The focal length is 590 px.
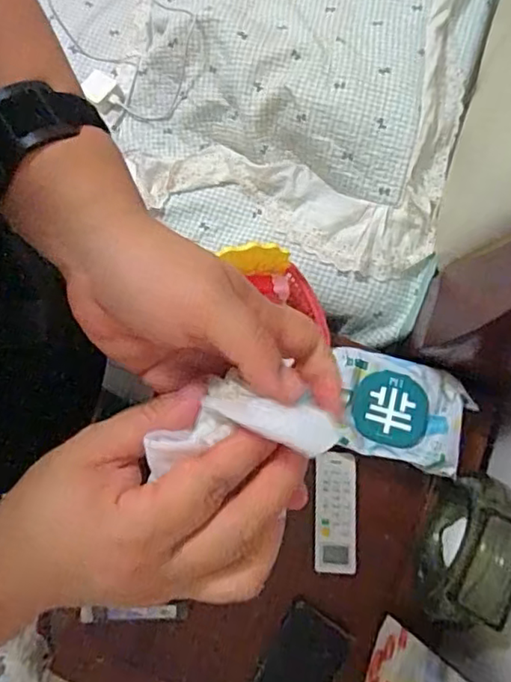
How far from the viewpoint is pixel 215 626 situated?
0.790m

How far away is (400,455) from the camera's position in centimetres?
73.3

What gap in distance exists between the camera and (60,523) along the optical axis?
0.247 m

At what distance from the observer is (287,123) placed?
0.758m

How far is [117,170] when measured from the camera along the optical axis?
0.888 feet

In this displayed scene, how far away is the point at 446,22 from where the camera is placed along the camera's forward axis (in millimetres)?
805

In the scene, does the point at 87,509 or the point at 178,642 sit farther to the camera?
the point at 178,642

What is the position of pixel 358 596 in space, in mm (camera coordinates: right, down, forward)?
(119, 293, 777)

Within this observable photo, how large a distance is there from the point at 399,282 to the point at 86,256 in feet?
1.959

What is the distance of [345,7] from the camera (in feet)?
2.616

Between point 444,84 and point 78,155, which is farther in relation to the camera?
point 444,84

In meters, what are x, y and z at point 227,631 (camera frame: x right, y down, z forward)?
(-0.038, 0.342, 0.788)

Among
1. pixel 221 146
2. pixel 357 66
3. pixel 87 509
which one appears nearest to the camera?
pixel 87 509

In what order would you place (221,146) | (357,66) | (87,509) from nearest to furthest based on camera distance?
(87,509)
(357,66)
(221,146)

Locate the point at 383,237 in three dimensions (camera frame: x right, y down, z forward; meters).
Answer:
(0.168, -0.143, 0.785)

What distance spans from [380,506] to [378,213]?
0.373 m

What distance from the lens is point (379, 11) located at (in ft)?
2.572

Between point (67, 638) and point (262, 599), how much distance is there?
0.789 feet

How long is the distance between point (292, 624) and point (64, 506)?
0.615 metres

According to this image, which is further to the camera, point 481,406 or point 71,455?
point 481,406

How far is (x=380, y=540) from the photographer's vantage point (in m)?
0.784

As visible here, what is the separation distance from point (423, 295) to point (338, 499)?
11.28 inches

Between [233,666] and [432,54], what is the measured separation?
0.826 metres
